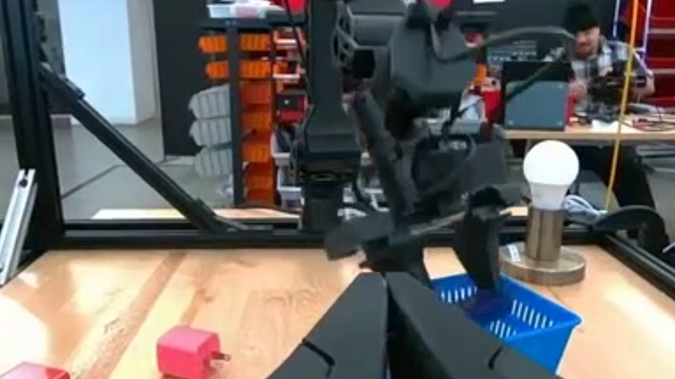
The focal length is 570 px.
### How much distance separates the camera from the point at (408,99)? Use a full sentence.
From the viewpoint of this photo, the point at (408,99) is 41.2 centimeters away.

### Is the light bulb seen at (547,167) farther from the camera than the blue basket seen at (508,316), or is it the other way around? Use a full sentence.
As for the light bulb seen at (547,167) and the blue basket seen at (508,316), the farther away is the light bulb.

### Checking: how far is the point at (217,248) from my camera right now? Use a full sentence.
Seen from the camera, the point at (217,248) lies at a depth of 72.4 centimeters.

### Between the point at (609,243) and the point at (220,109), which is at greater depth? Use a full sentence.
Between the point at (220,109) and the point at (609,243), the one that lies farther from the camera is the point at (220,109).

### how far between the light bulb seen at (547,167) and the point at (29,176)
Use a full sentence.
The segment joining the light bulb seen at (547,167) and the point at (29,176) has a length of 61.1 centimeters.

